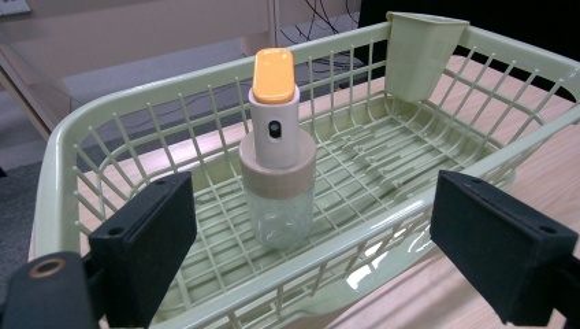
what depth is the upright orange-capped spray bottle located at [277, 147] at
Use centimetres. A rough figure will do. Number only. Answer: 20
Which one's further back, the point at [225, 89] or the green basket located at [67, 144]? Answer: point at [225, 89]
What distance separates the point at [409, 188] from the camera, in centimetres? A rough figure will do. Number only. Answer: 34
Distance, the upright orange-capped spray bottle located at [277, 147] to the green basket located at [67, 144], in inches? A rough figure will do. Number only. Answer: 6
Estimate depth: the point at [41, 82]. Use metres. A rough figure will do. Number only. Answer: 1.34
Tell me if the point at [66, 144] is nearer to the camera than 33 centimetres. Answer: yes
